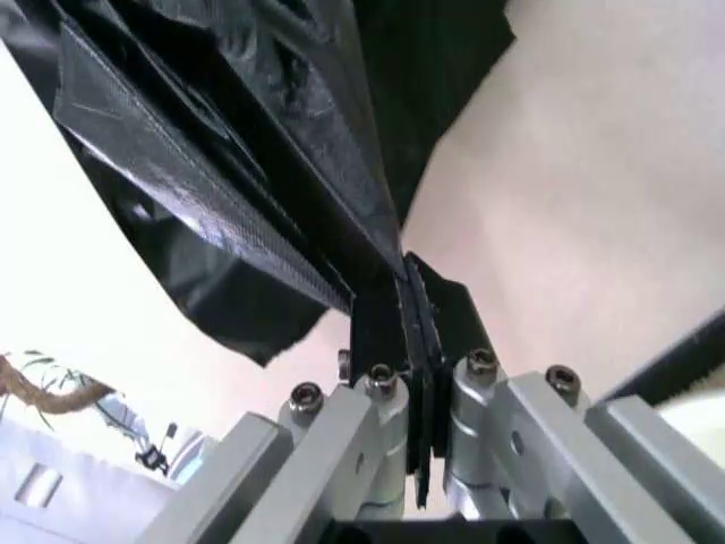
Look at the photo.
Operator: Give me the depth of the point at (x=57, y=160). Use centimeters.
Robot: 38.9 cm
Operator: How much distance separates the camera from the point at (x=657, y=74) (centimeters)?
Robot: 28.6 cm
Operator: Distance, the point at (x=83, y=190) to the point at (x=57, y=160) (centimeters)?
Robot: 3.2 cm
